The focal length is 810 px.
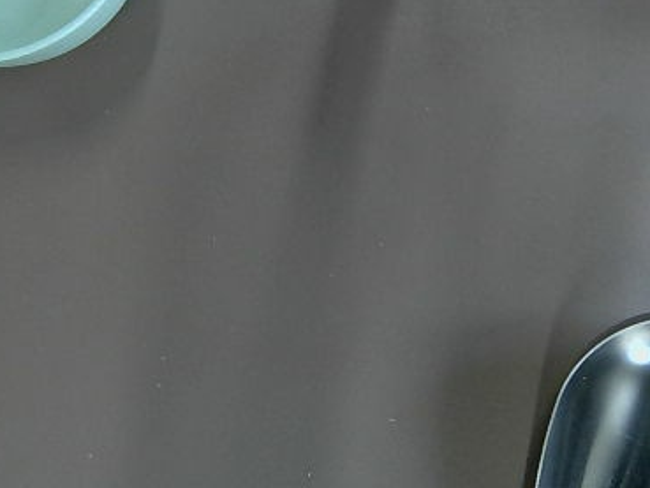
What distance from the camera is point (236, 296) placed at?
0.365 metres

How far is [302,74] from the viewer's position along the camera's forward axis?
1.209ft

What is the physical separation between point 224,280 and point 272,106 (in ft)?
0.267

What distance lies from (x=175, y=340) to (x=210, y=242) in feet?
0.154

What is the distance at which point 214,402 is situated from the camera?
1.191 feet

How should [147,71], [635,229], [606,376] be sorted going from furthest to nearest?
[147,71] > [635,229] > [606,376]

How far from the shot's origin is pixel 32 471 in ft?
1.209

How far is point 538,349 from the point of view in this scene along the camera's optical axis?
352mm

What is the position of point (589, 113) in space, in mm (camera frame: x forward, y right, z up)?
(356, 116, 57)

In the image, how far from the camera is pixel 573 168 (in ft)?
1.166

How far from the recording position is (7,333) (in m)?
0.374

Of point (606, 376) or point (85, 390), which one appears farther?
point (85, 390)

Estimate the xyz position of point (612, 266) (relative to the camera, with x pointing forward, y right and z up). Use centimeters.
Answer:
(35.1, 12.5, -1.0)

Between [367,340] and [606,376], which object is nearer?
[606,376]

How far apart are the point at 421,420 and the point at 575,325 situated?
0.258 feet

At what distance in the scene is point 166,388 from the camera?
365 mm

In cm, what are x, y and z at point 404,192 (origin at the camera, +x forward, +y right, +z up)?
(36.1, 3.5, 2.3)

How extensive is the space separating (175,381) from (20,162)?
12.3 centimetres

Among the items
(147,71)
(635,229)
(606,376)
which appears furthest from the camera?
(147,71)

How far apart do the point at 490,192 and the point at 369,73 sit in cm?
7.6

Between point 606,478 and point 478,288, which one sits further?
point 478,288

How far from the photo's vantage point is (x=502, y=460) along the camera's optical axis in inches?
13.81

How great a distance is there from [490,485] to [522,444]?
2.2 cm
